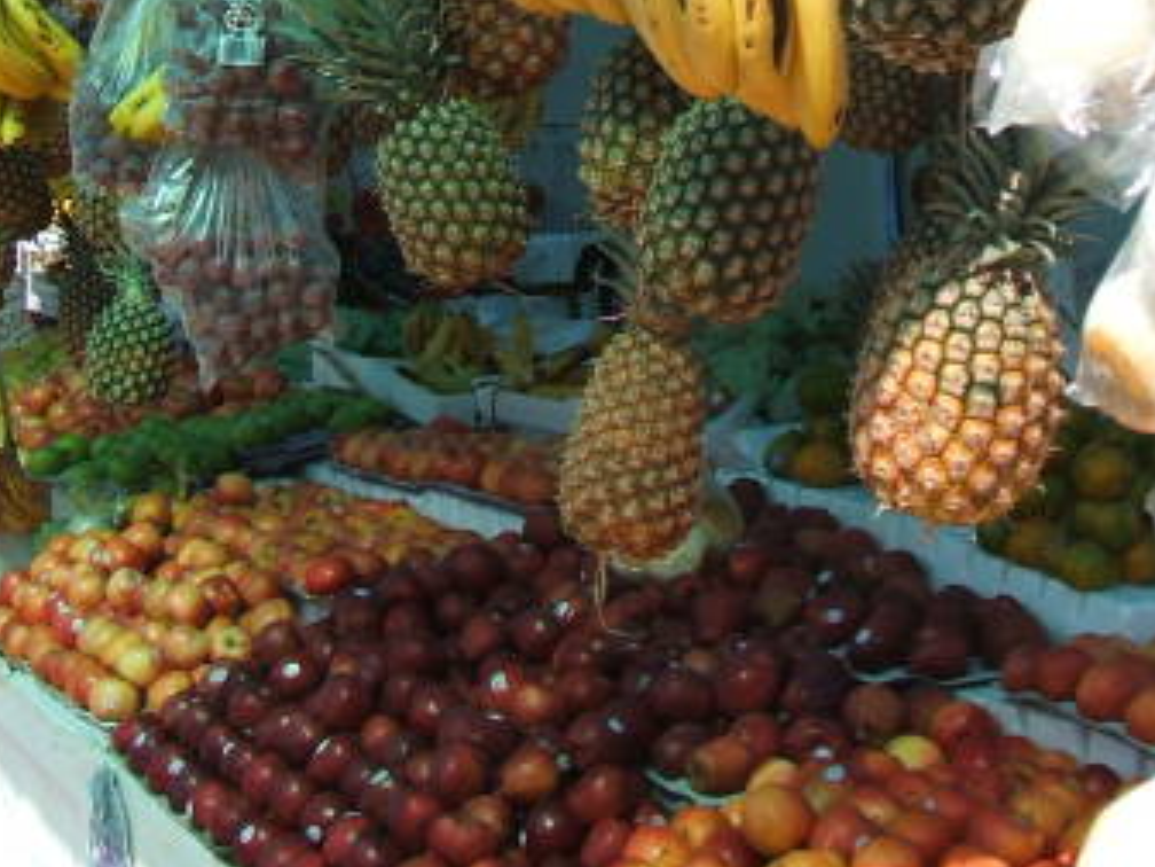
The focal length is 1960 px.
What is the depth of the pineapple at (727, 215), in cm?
241.4
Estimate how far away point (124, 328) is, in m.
4.922
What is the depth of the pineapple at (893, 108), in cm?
261.9
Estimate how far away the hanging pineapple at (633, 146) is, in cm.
267.8
